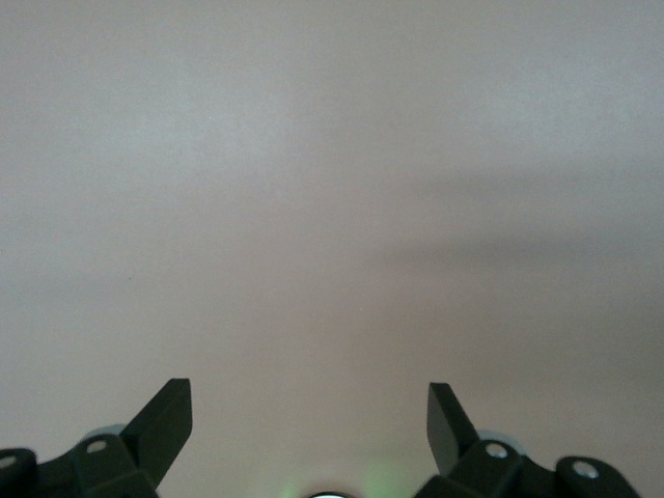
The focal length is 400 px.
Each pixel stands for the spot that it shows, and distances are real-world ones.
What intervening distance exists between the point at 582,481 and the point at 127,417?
29.23 inches

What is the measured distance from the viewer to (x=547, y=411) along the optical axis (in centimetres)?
64.7

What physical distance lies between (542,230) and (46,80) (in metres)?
0.72

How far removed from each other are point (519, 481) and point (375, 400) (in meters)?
0.58

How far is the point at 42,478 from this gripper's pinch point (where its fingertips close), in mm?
90

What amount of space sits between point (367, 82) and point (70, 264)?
0.52 meters

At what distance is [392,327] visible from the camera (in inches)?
24.36

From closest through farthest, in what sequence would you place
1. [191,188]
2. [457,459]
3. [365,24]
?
[457,459]
[365,24]
[191,188]

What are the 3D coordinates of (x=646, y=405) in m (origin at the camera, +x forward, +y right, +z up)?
(0.640, 0.500, -0.243)

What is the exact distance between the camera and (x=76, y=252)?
60.3cm

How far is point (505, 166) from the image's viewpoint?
0.56m

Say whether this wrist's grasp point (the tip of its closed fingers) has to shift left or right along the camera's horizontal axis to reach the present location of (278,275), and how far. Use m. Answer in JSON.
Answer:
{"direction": "left", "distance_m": 0.074}

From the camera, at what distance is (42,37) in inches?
20.93

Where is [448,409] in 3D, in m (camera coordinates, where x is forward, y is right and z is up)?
(0.129, 0.037, -0.050)

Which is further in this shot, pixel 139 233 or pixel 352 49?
pixel 139 233

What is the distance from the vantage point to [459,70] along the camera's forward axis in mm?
529

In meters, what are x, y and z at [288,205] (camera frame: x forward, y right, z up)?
(0.578, -0.066, 0.068)

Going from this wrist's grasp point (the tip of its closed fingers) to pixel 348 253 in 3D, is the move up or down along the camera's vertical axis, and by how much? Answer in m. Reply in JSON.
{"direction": "up", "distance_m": 0.062}

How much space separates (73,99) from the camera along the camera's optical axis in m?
0.55

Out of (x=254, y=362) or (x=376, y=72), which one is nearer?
(x=376, y=72)

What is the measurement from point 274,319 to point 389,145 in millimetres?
308

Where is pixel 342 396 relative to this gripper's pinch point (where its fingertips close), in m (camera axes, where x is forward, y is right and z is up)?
(0.486, 0.023, -0.170)

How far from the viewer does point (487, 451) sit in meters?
0.10

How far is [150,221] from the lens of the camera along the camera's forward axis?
588 mm

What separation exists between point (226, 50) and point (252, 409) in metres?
0.54

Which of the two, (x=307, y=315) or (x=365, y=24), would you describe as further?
(x=307, y=315)

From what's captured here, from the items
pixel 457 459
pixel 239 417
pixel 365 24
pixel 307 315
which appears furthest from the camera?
pixel 239 417
